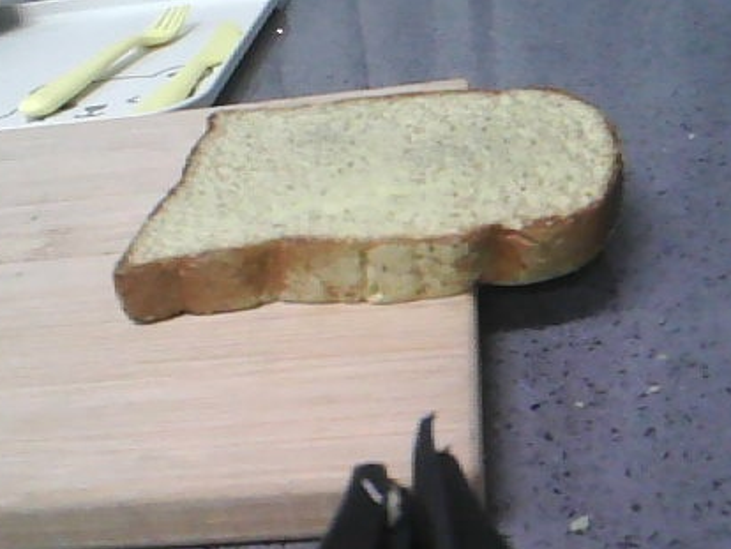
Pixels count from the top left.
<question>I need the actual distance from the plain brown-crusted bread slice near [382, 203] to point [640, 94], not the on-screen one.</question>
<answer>Approx. 182 mm.</answer>
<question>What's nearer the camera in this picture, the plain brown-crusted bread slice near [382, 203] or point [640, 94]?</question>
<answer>The plain brown-crusted bread slice near [382, 203].</answer>
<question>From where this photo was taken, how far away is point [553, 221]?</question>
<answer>Approx. 230 mm.</answer>
